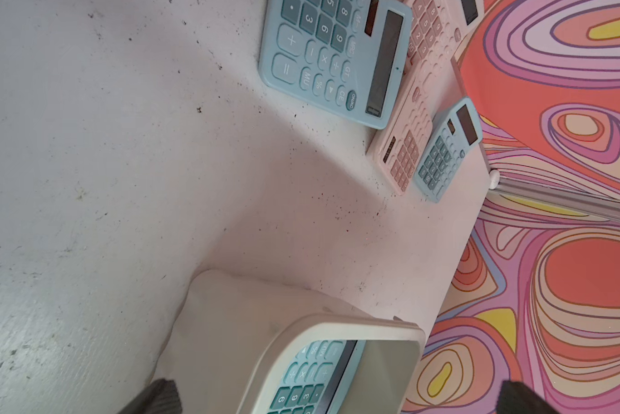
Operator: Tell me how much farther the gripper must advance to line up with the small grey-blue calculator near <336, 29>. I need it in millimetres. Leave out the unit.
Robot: 263
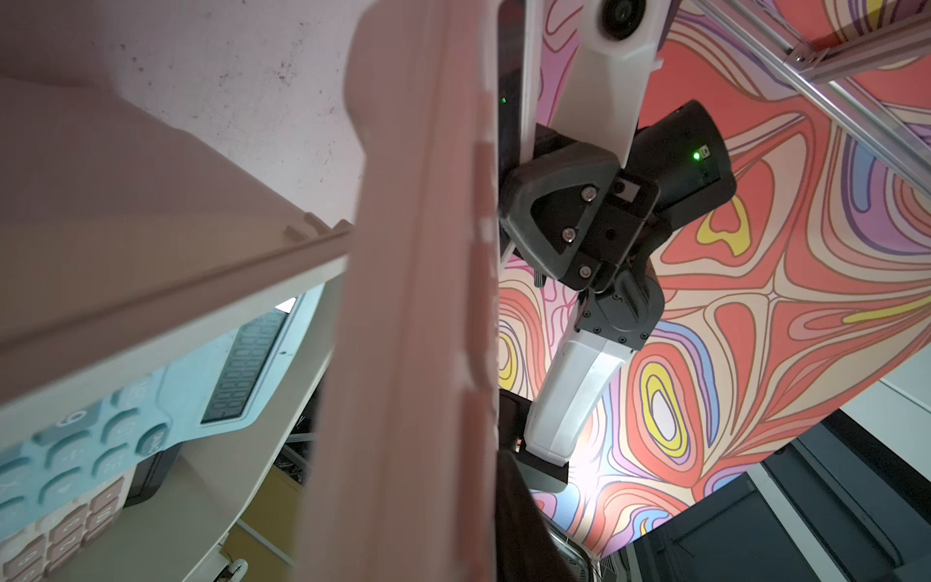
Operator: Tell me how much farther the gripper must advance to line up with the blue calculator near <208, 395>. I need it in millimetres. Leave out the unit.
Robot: 56
